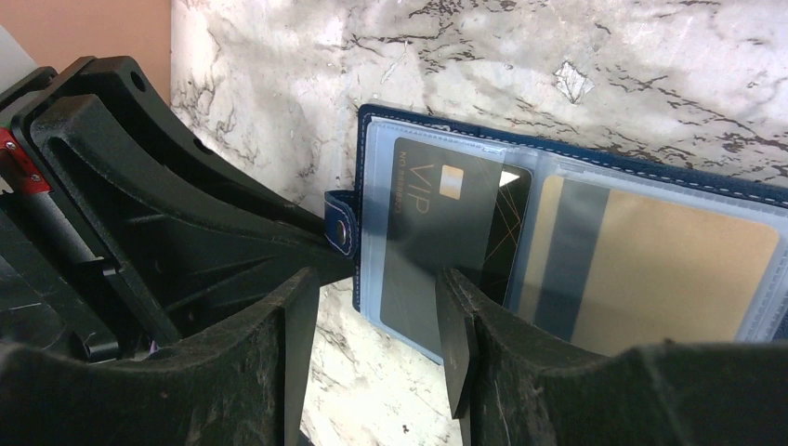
(1) Check whether the gold card located at [669, 252] lies right of the TCP. Write 1 for yes and 0 for no.
Solution: 1
